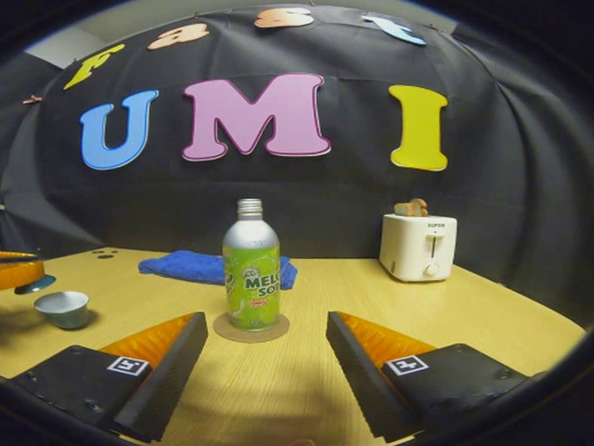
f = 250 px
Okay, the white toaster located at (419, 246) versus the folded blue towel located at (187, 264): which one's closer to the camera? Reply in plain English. Looking at the white toaster located at (419, 246) and the folded blue towel located at (187, 264), what sits nearer the lens is the white toaster.
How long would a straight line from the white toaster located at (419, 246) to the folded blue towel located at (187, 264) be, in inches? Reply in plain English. As the crow flies, the white toaster located at (419, 246) to the folded blue towel located at (187, 264) is 19.4 inches.
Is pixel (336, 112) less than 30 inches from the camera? yes
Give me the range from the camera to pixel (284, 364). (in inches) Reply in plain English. The camera's distance to pixel (284, 364) comes out to 8.2 inches.
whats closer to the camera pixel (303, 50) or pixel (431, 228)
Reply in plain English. Comparing pixel (303, 50) and pixel (431, 228), the smaller distance from the camera belongs to pixel (431, 228).
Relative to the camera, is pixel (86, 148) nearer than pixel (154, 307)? no
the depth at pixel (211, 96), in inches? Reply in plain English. From the lens, pixel (211, 96) is about 20.7 inches away.
